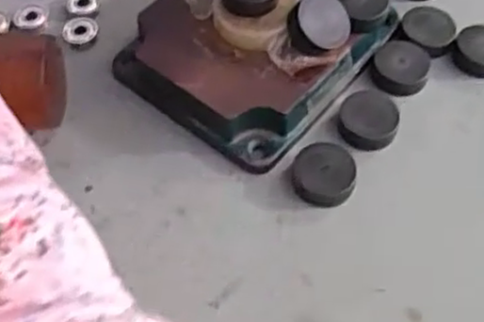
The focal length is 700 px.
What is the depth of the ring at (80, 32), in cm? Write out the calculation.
Edges: (61, 32), (98, 32)
Actual size ≈ 2.3 cm
Size in the image = 98 - 61 = 37 px
Distance = focal length * actual size / size in the image = 700 * 2.3 / 37 = 43.5 cm
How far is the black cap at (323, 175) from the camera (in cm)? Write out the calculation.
Edges: (289, 175), (356, 175)
Actual size ≈ 3.5 cm
Size in the image = 356 - 289 = 67 px
Distance = focal length * actual size / size in the image = 700 * 3.5 / 67 = 36.6 cm
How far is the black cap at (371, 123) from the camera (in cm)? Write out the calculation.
Edges: (336, 120), (399, 120)
Actual size ≈ 3.5 cm
Size in the image = 399 - 336 = 63 px
Distance = focal length * actual size / size in the image = 700 * 3.5 / 63 = 38.9 cm
